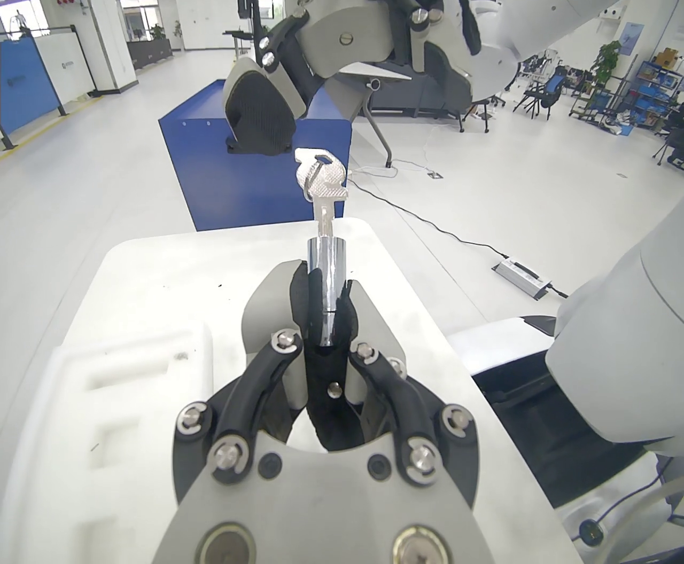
Next: the spot at pixel (572, 489) or the lock seen at (327, 257), which is closer to the camera? -> The lock seen at (327, 257).
Which of the spot at pixel (193, 25) and the key seen at (323, 178) is at the greater distance from the camera? -> The spot at pixel (193, 25).
How far away from the viewer does the spot at pixel (401, 164) sit? Use m. No need to be exact. -> 2.6 metres.
quick check: the spot at pixel (533, 249) or the spot at pixel (132, 183) closer to cam? -> The spot at pixel (533, 249).
how far is it the key seen at (323, 178) to the spot at pixel (193, 25)
Use m. No need to be exact. -> 8.3 metres.
Tell me the distance from the viewpoint to the spot at pixel (586, 112). Use m. No need to be exact. -> 4.4 metres.
